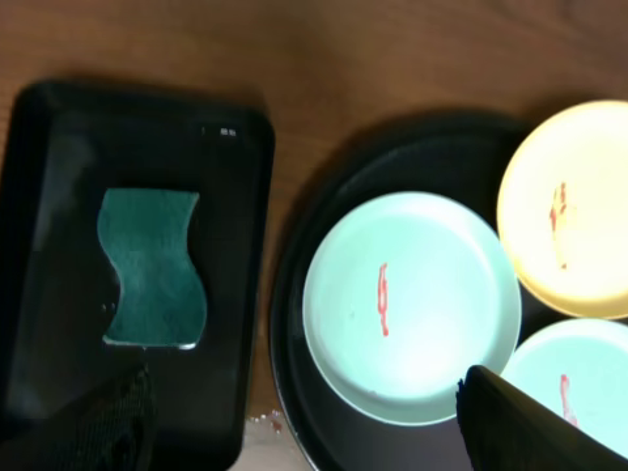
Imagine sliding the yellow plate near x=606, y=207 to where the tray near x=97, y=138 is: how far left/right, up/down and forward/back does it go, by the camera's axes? 44.0 centimeters left, then 5.4 centimeters up, then 3.6 centimeters back
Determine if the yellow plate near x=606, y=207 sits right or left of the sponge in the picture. Right
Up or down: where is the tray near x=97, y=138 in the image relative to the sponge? Up
